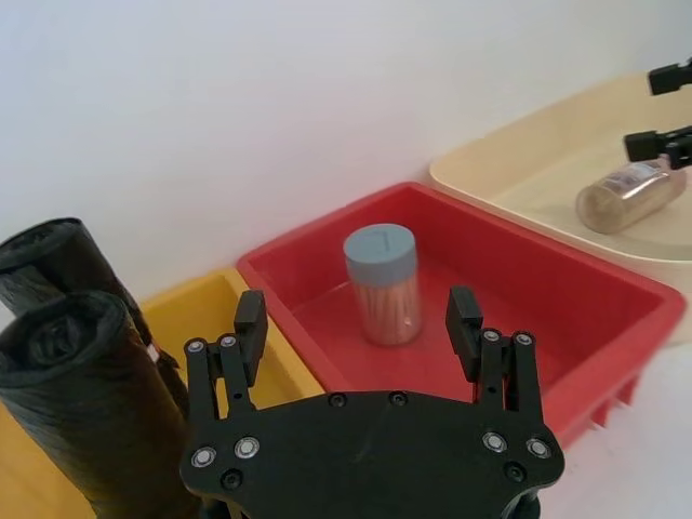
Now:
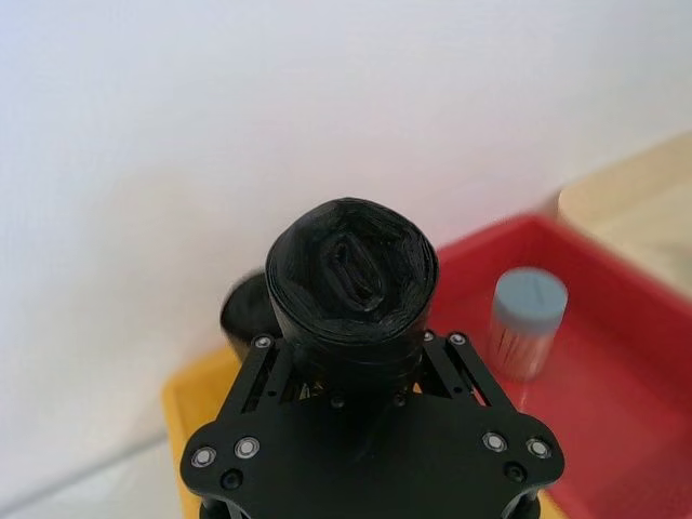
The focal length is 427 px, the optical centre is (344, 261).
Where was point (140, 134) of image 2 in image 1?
out of view
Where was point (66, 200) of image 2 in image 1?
out of view
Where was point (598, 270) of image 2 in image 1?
[462, 225]
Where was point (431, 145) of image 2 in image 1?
[262, 107]
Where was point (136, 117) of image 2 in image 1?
out of view
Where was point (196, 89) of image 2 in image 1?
out of view
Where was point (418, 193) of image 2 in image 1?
[260, 158]
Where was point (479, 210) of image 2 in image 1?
[341, 180]
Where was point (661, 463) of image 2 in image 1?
hidden
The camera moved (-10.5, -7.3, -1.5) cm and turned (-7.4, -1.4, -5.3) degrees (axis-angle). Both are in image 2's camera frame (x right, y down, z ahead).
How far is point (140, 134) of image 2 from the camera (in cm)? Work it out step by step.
Same point in image 1: out of view, so can't triangulate
Depth by eye ~ 21.4 cm
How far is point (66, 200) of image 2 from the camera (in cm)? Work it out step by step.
Same point in image 1: out of view, so can't triangulate
Depth by eye ~ 21.5 cm
